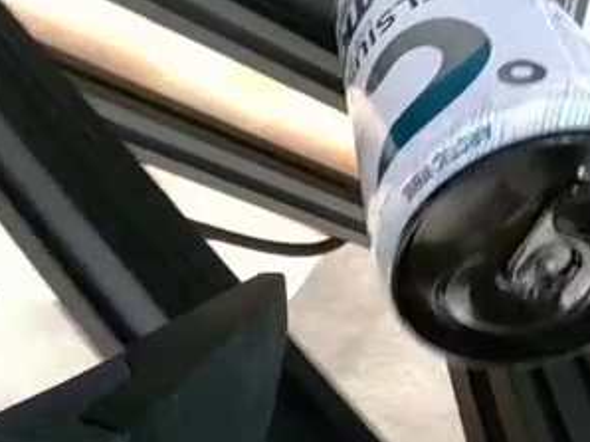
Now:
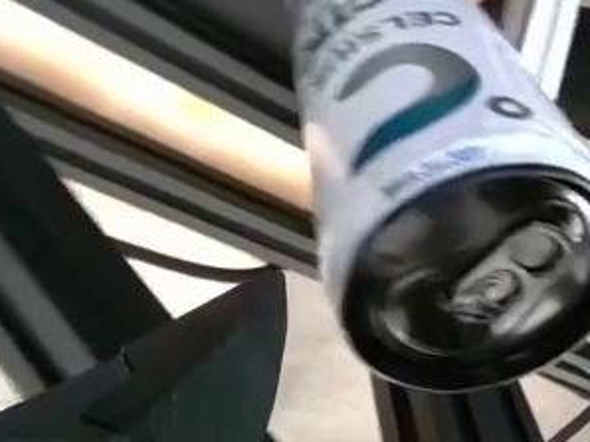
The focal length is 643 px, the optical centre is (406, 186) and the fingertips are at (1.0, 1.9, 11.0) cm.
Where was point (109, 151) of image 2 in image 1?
[180, 133]
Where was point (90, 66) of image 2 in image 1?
[155, 48]
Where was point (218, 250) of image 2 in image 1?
[285, 226]
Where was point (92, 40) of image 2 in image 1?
[153, 20]
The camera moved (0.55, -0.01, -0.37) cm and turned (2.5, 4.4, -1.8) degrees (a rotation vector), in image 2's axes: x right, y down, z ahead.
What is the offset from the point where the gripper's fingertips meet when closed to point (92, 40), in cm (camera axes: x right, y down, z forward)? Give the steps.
Same point in image 1: (153, 20)
Lens distortion: small, but there's too little parallax to triangulate reliably
Depth by eye ≈ 21.7 cm
Right of the camera = (x - centre x) * depth / focal length = (92 - 406) * 21.7 / 643 = -10.6 cm
Down from the camera = (y - centre y) * depth / focal length = (40 - 186) * 21.7 / 643 = -4.9 cm
Offset = (right, down, depth) - fingertips = (-10.6, -4.9, 21.7) - (1.0, 1.9, 11.0) = (-11.6, -6.8, 10.7) cm
Between the fingers? no
